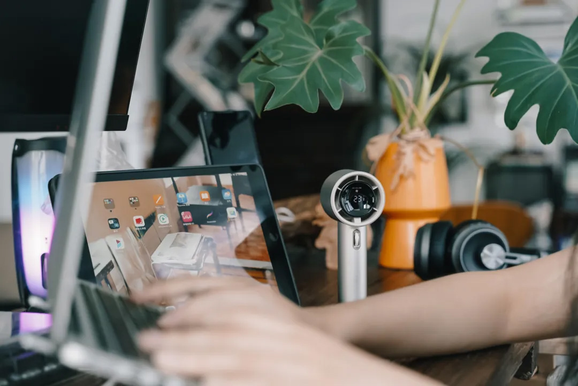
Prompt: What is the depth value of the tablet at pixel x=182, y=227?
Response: About 91.9 centimetres

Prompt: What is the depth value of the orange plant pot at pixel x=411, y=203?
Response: About 121.8 centimetres

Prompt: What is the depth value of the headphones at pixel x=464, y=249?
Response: About 108.3 centimetres

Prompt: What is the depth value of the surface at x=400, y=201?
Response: About 121.8 centimetres

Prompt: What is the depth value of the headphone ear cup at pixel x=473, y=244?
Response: About 108.3 centimetres

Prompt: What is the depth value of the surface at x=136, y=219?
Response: About 89.9 centimetres

